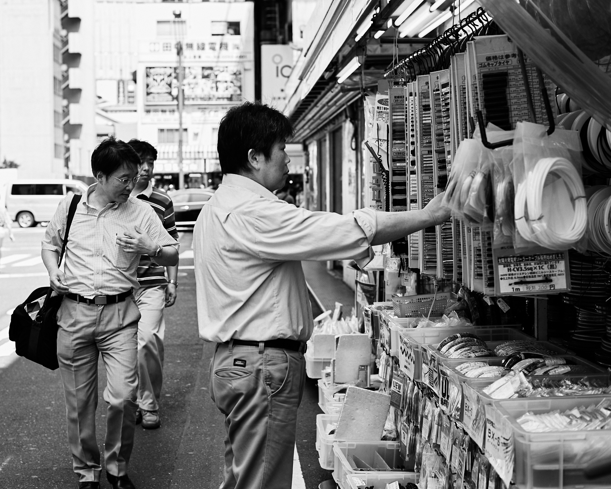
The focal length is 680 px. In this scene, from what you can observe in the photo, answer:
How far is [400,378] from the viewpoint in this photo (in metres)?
3.59

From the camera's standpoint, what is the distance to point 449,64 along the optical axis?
291cm

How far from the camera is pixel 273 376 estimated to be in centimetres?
259

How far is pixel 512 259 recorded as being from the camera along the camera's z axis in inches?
83.4

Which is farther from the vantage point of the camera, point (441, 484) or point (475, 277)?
point (441, 484)

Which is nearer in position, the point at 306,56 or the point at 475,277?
the point at 475,277

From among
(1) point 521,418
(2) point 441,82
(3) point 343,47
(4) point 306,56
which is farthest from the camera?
(4) point 306,56

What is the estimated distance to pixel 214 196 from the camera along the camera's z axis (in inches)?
108

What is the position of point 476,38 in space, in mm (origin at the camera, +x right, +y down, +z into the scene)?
(573, -689, 2291)

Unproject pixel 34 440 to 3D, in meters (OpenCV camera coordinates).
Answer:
(-2.03, 1.47, 5.13)

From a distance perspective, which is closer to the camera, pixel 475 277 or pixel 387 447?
pixel 475 277

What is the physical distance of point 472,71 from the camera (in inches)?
91.0

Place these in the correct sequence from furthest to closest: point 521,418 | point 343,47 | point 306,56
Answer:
point 306,56 > point 343,47 > point 521,418

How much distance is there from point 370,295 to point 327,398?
1107 millimetres

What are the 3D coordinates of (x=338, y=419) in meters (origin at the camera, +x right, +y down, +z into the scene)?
(0.20, 1.03, 4.02)

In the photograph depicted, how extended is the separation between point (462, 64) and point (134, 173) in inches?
88.8

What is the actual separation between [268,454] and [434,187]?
127 cm

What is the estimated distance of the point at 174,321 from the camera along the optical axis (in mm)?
9711

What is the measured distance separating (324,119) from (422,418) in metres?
9.49

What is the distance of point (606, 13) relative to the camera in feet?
6.64

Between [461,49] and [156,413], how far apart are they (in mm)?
3934

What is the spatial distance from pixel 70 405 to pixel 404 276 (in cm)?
209

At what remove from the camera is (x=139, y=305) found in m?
5.30
